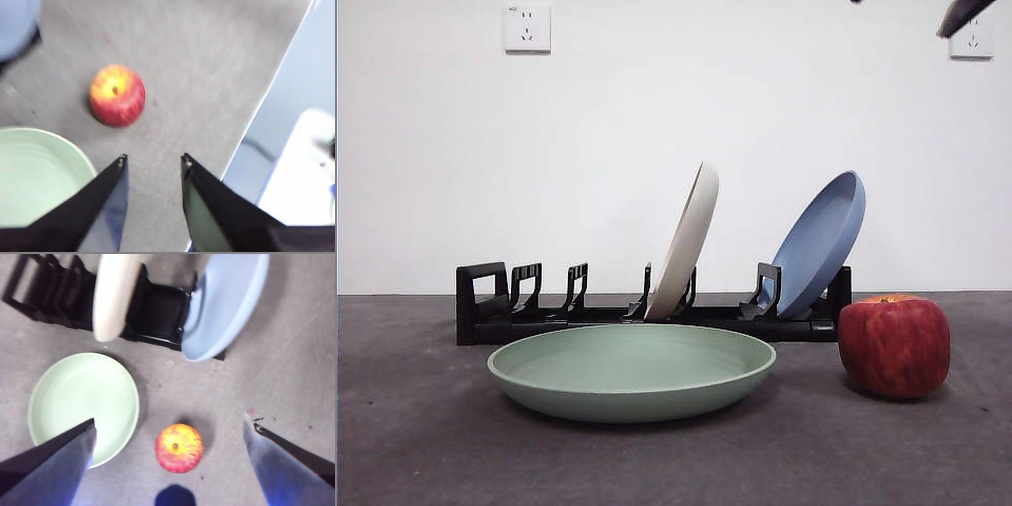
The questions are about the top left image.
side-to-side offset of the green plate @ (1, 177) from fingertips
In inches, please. left 6.9
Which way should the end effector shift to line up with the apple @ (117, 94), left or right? left
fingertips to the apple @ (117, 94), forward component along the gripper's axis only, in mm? 245
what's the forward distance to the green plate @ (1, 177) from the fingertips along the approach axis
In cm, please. 20.2
